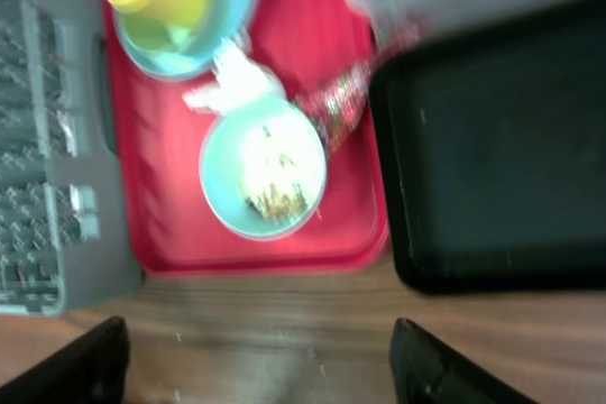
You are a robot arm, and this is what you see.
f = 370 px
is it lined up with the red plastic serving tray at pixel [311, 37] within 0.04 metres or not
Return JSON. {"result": false}
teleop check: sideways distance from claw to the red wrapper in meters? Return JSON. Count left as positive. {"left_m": -0.062}
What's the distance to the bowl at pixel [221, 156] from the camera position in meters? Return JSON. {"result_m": 0.352}
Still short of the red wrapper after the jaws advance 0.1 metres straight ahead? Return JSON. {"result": true}
